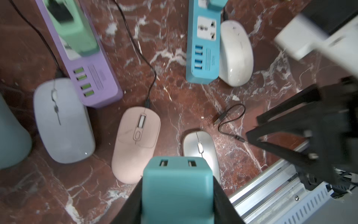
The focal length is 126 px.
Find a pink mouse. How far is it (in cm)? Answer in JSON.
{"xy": [135, 144], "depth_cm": 17.2}
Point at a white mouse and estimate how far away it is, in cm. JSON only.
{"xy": [236, 54], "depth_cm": 21.4}
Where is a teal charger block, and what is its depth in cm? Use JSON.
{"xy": [177, 174], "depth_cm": 7.0}
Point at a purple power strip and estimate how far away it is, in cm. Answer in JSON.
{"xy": [86, 58], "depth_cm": 16.9}
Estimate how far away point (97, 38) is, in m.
0.184
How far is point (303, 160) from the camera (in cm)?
12.8
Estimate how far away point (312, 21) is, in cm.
10.5
